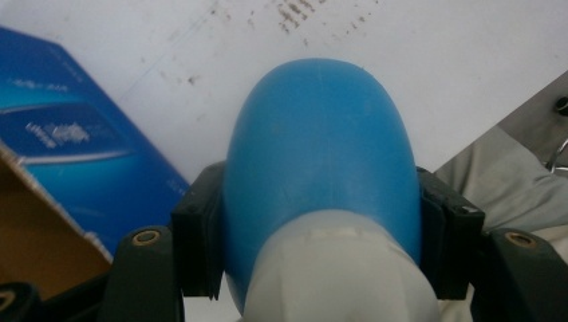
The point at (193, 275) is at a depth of 8 cm.
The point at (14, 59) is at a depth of 24 cm.
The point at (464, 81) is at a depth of 31 cm.
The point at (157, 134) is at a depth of 34 cm.
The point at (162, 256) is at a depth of 6 cm.
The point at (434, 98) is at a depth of 32 cm.
